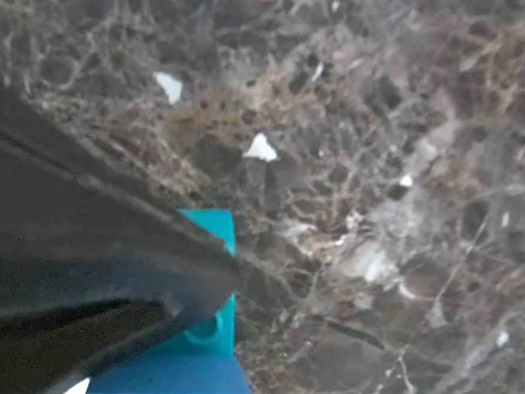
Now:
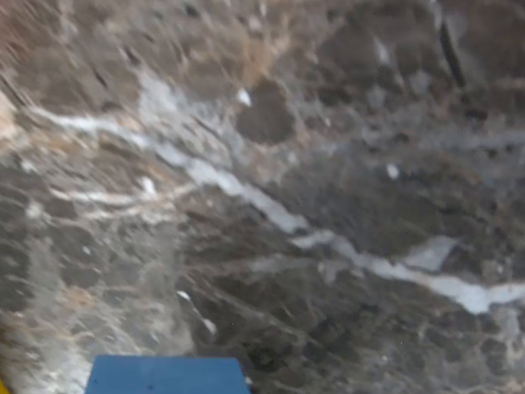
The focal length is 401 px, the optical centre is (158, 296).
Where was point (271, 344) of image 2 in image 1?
out of view
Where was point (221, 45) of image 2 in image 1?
out of view
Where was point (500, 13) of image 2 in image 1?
out of view
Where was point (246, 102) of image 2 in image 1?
out of view
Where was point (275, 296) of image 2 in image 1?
out of view
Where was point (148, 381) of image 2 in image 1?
moved
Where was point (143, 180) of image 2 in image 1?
out of view
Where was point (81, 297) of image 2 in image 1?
out of view
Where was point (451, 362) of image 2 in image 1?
out of view
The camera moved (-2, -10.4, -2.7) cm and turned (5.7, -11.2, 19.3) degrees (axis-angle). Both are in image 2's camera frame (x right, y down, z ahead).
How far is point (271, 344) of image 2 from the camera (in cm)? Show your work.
Same point in image 1: out of view, so can't triangulate
Depth ~ 12.6 cm
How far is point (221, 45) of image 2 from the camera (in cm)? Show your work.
Same point in image 1: out of view, so can't triangulate
Depth ~ 11.7 cm
